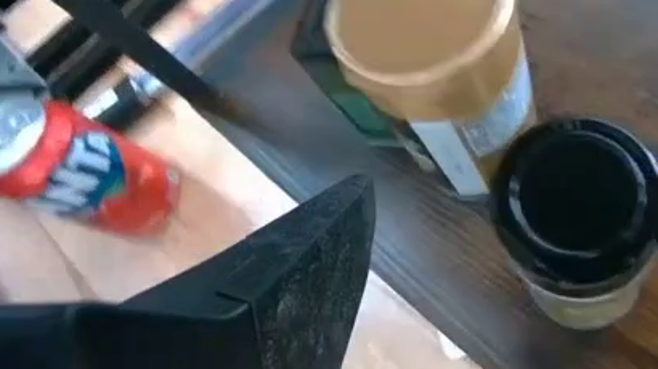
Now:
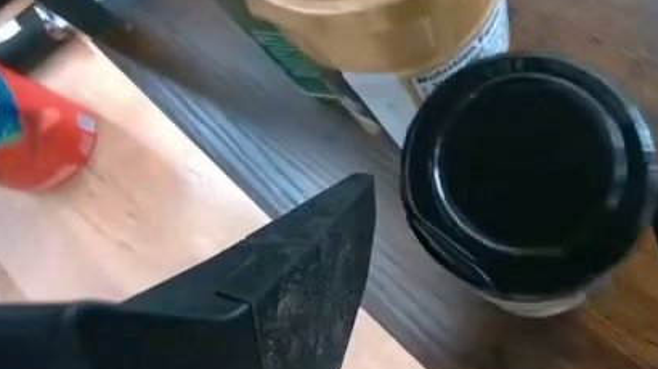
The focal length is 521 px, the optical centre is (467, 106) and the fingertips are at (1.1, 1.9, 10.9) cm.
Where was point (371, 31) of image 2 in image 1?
[432, 93]
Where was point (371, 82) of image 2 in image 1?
[430, 128]
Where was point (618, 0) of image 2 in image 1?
[623, 53]
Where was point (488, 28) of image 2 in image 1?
[516, 83]
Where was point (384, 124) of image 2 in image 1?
[439, 162]
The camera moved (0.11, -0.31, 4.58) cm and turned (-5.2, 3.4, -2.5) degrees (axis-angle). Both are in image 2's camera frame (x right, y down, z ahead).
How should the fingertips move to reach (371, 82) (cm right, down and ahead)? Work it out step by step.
Same point in image 1: (430, 128)
Lens distortion: small
Without the rotation = (430, 128) rotated by (5.2, -3.4, 2.5) degrees = (399, 78)
Shift in x = 399 - 371 = 28 px
Pixels from centre = 399 - 467 = -68 px
Depth = (focal length * move right - pixels from centre * move ahead) / shift = (521 * 0.11 - (-68) * 4.58) / 28 = (57.31 - (-311.44)) / 28 = 368.75 / 28 = 13.2 cm
Right of the camera = (x - centre x) * depth / focal length = (371 - 467) * 13.2 / 521 = -2.4 cm
Down from the camera = (y - centre y) * depth / focal length = (82 - 106) * 13.2 / 521 = -0.6 cm
From the fingertips = (right, down, depth) - fingertips = (-2.4, -0.6, 13.2) - (1.1, 1.9, 10.9) = (-3.5, -2.5, 2.3) cm
Would the fingertips close on that exact spot? no
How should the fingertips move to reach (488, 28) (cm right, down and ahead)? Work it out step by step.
Same point in image 1: (516, 83)
Lens distortion: small
Without the rotation = (516, 83) rotated by (5.2, -3.4, 2.5) degrees = (487, 37)
Shift in y = 37 - 28 = 9 px, too small to triangulate
Estimated depth ~ 12.8 cm
Right of the camera = (x - centre x) * depth / focal length = (488 - 467) * 12.8 / 521 = 0.5 cm
Down from the camera = (y - centre y) * depth / focal length = (28 - 106) * 12.8 / 521 = -1.9 cm
From the fingertips = (right, down, depth) - fingertips = (0.5, -1.9, 12.8) - (1.1, 1.9, 10.9) = (-0.6, -3.8, 1.9) cm
Would the fingertips close on that exact spot? no
